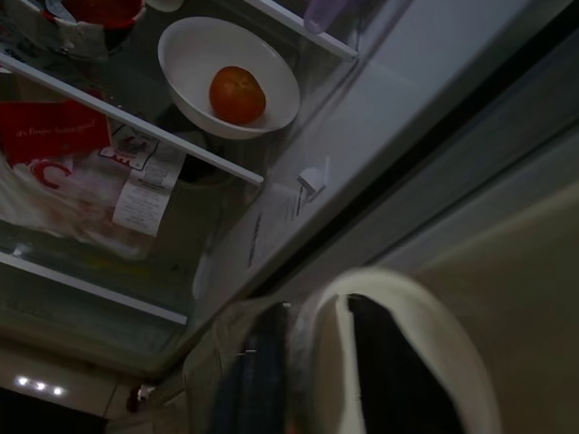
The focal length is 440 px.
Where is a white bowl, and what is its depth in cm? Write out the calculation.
Pixel: (190, 67)
Edge pixels: (171, 25), (275, 129)
Size in pixels = √((275 - 171)² + (129 - 25)²) = 147 px
Real size ≈ 16.1 cm
Depth = focal length · real size / size in pixels = 440 · 16.1 / 147 = 48.2 cm
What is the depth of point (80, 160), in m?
0.53
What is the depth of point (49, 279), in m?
0.57
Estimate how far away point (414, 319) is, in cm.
13.7
